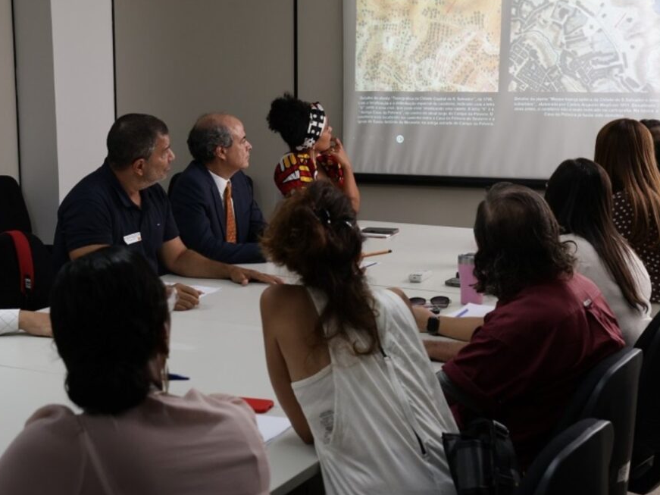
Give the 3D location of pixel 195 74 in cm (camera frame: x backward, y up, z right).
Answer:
(-665, 123, -96)

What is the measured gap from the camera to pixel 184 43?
665cm

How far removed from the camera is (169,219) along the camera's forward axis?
12.4 ft

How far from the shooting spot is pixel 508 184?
2.41 m

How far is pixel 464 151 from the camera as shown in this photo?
6067 mm

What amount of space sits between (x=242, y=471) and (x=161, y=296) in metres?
0.30

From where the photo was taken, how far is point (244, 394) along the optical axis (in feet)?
7.48

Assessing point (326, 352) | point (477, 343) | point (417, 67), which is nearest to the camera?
point (326, 352)

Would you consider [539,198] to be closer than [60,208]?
Yes

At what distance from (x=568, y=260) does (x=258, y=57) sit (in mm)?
4534

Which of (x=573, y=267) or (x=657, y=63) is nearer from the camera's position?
(x=573, y=267)

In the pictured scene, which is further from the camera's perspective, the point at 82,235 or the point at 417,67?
the point at 417,67

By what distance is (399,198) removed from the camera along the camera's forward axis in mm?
6268

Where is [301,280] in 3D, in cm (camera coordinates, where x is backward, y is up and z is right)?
(-191, -7, -6)

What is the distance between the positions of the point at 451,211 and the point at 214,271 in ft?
9.20

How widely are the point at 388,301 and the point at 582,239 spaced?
1011mm

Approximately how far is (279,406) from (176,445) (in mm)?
870

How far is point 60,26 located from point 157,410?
182 inches

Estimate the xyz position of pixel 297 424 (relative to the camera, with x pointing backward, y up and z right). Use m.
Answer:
(-1.94, -0.36, -0.07)

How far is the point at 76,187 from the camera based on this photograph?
3478 millimetres

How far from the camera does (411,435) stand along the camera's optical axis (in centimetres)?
184

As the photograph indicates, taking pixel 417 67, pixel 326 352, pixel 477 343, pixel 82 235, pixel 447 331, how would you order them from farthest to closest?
pixel 417 67, pixel 82 235, pixel 447 331, pixel 477 343, pixel 326 352

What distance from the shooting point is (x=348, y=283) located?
189cm
